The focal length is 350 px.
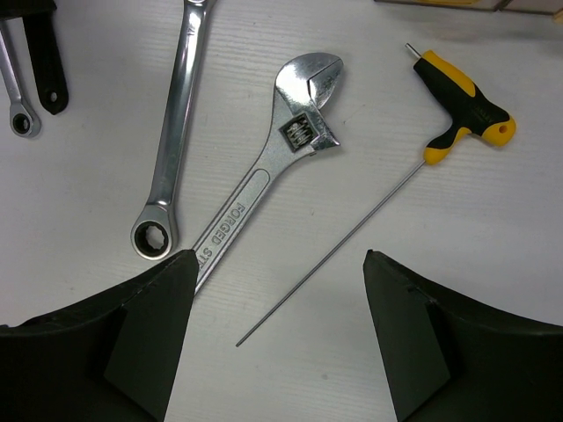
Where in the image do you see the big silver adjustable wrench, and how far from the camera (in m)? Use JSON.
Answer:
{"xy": [281, 153], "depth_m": 0.245}

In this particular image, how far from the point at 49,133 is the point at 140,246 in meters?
0.120

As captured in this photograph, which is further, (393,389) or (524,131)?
(524,131)

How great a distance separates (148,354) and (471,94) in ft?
0.745

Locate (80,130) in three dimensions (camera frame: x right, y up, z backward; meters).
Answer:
(-0.158, 0.063, -0.275)

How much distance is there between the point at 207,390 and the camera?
290 mm

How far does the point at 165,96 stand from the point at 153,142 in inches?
1.43

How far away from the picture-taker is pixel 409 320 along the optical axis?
9.5 centimetres

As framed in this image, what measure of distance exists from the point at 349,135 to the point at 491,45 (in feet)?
0.347

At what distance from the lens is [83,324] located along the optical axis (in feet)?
0.227

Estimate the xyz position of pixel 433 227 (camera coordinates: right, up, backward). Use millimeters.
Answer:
(109, -12, -243)

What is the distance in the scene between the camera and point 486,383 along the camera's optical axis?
0.061m

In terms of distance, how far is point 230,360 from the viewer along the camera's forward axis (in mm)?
283

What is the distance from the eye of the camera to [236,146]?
257 millimetres

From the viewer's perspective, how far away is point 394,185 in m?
0.243

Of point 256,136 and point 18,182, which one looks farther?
point 18,182

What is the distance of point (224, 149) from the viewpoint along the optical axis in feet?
0.848

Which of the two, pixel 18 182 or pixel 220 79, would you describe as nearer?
pixel 220 79
